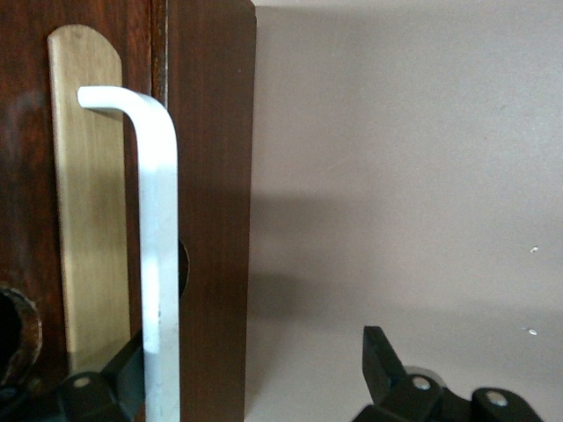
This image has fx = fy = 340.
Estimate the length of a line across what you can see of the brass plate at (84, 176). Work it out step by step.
Physical size ≈ 2.7 cm
Edge pixels: (57, 200), (124, 196)
Size in the image = √((124 − 57)² + (200 − 196)²) = 67 px
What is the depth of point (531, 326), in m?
0.218
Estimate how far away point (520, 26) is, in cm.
20.1
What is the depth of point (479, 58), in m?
0.209
